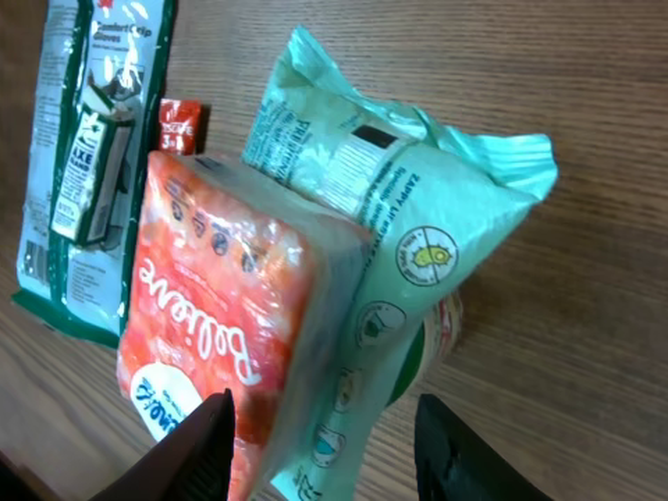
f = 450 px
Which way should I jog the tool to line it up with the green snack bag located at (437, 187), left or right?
right
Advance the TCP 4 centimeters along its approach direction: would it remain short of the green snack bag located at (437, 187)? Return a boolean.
False
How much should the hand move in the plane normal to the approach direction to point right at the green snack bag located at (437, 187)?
Right: 2.4 centimeters; up: 4.4 centimeters
